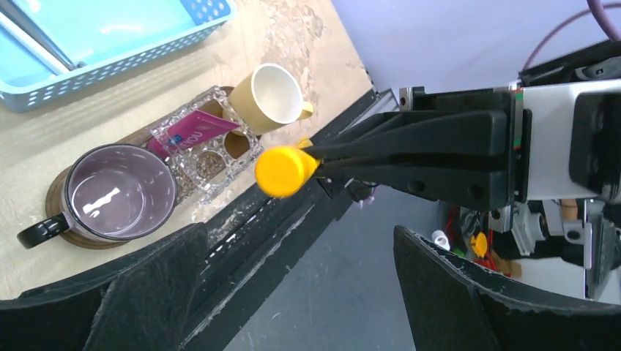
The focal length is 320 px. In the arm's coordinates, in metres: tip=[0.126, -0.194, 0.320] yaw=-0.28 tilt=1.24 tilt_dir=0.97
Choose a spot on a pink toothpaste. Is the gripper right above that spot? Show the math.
Pink toothpaste: at (201, 126)
Going straight down, the gripper lands at: (131, 249)
Error right in the picture: about 0.008 m
Error up in the picture: about 0.109 m
Picture right, in the arm's axes = (cos(yaw), sin(yaw)) = (cos(-0.28), sin(-0.28)) = (0.961, -0.276)
Picture up, in the arm's axes = (-sin(yaw), cos(yaw)) = (0.276, 0.961)
Move = error right * picture right + error up * picture up = 0.008 * (0.961, -0.276) + 0.109 * (0.276, 0.961) = (0.038, 0.103) m
Goal = tip + move = (0.126, -0.194) + (0.038, 0.103) = (0.164, -0.091) m
Length of the move = sqrt(0.038^2 + 0.103^2) = 0.110 m
Lined up (within 0.02 m)? 0.110 >= 0.02, so no
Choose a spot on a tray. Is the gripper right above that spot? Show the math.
Tray: at (121, 33)
Going straight down, the gripper lands at: (131, 249)
Error right in the picture: about -0.053 m
Error up in the picture: about 0.275 m
Picture right, in the arm's axes = (cos(yaw), sin(yaw)) = (cos(-0.28), sin(-0.28)) = (0.961, -0.276)
Picture up, in the arm's axes = (-sin(yaw), cos(yaw)) = (0.276, 0.961)
Move = error right * picture right + error up * picture up = -0.053 * (0.961, -0.276) + 0.275 * (0.276, 0.961) = (0.025, 0.279) m
Goal = tip + move = (0.126, -0.194) + (0.025, 0.279) = (0.151, 0.085) m
Length of the move = sqrt(0.025^2 + 0.279^2) = 0.280 m
Lined up (within 0.02 m)? 0.280 >= 0.02, so no
